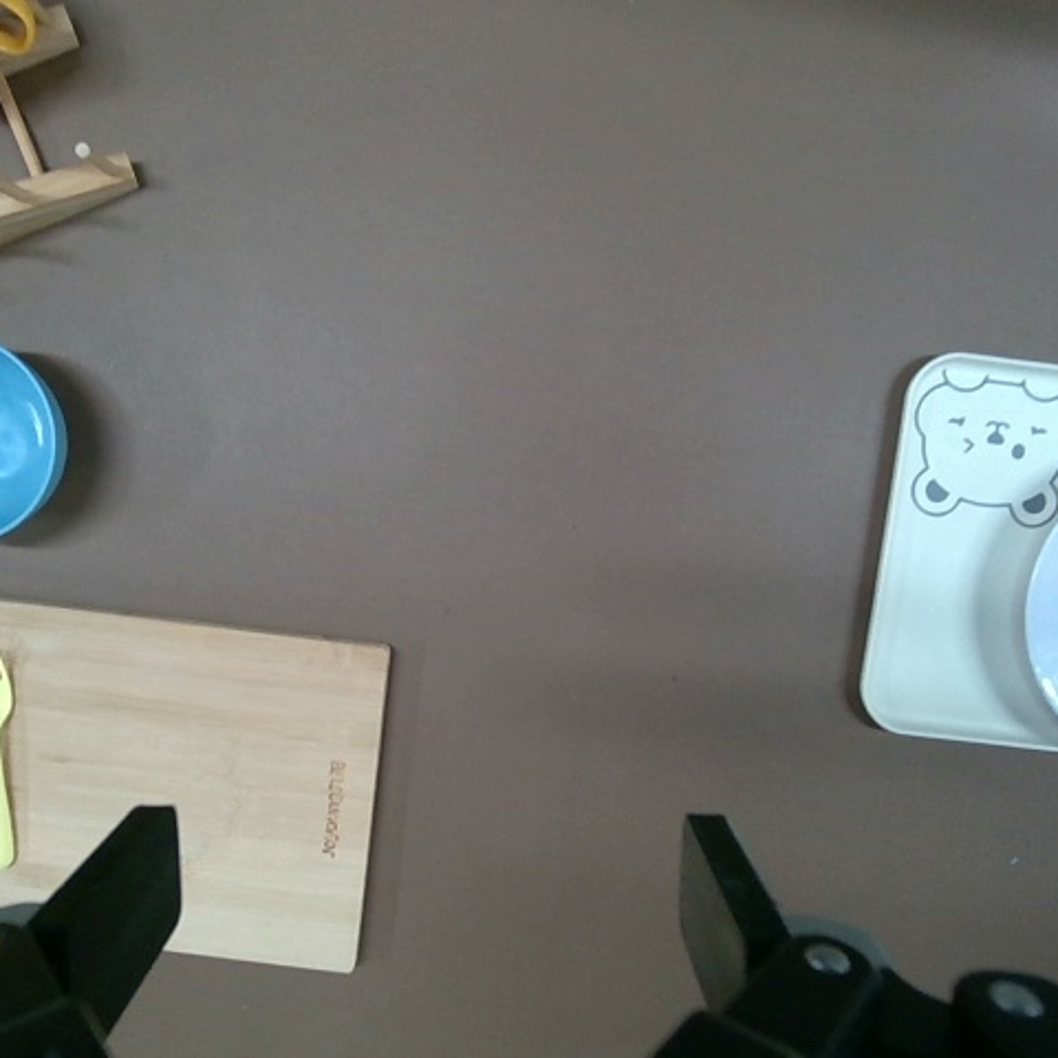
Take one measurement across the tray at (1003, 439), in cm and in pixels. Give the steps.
Physical size ≈ 26.7 cm
Edge pixels: (994, 743), (1052, 364)
Size in pixels = √((1052 − 994)² + (743 − 364)²) = 383 px
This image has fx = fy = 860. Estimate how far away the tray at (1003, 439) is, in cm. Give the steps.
Depth = focal length × physical size ÷ size in pixels = 860 × 26.7 ÷ 383 = 60.0 cm
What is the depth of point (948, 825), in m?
0.61
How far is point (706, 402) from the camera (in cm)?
58.9
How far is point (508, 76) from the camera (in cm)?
57.3
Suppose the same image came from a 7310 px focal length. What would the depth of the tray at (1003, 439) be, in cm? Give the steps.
Depth = focal length × physical size ÷ size in pixels = 7310 × 26.7 ÷ 383 = 509.6 cm
